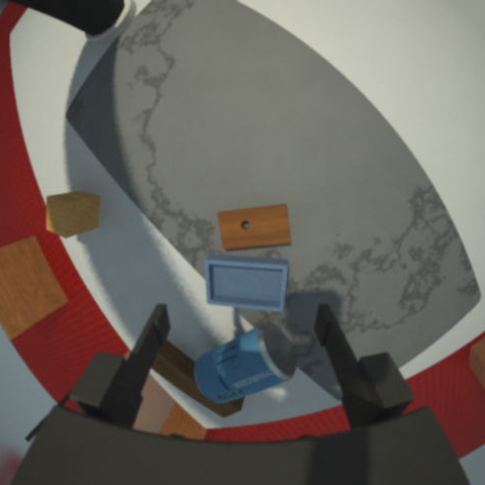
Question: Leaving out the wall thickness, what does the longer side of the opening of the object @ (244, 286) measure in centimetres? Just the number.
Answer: 8.0

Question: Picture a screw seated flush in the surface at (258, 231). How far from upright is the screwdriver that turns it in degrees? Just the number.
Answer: 0

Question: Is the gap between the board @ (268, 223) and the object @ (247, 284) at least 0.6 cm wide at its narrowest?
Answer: yes

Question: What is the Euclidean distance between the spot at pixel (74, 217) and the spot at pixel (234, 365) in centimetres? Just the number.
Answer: 26.2

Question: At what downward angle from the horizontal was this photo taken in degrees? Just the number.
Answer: 71

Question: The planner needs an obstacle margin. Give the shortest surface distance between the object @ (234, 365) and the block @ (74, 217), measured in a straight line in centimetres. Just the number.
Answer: 22.8

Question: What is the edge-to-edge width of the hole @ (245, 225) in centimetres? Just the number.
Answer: 1.0

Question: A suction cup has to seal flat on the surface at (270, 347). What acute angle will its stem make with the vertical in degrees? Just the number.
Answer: 89

